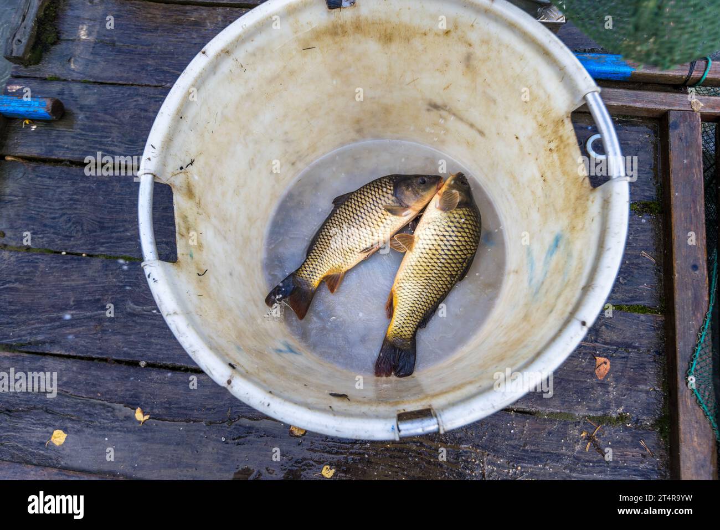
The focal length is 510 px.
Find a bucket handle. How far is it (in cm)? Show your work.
Pixel: (605, 137)
Opposite edges: (591, 92), (618, 179)
Apparent size = √((618 - 591)² + (179 - 92)²) = 91 px
Actual size ≈ 12.5 cm
Depth = focal length · actual size / apparent size = 510 · 12.5 / 91 = 70.1 cm
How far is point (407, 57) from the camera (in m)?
0.913
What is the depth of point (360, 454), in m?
0.982
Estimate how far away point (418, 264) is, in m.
0.969
